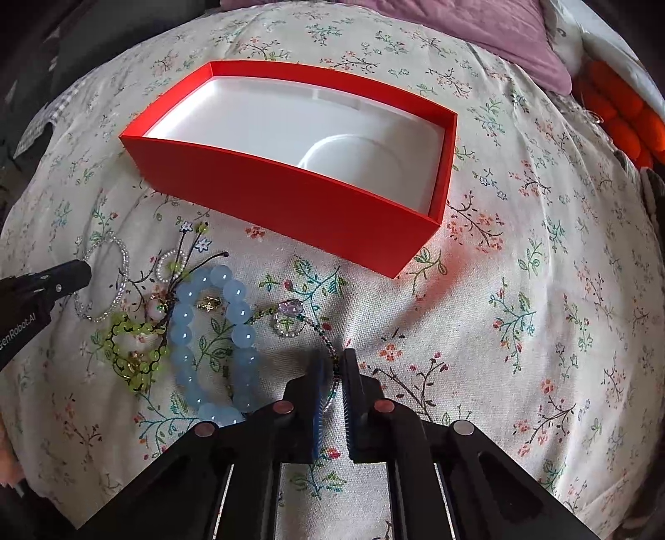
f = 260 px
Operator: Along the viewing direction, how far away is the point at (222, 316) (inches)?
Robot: About 4.5 in.
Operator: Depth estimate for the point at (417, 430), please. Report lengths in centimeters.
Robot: About 6.2 cm.
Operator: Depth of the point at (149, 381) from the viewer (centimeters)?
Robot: About 9.8 cm.
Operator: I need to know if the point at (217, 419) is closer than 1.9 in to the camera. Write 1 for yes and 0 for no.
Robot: 0
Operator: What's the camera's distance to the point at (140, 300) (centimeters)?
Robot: About 10.9 cm.
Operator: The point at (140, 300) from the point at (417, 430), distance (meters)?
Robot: About 0.140 m.
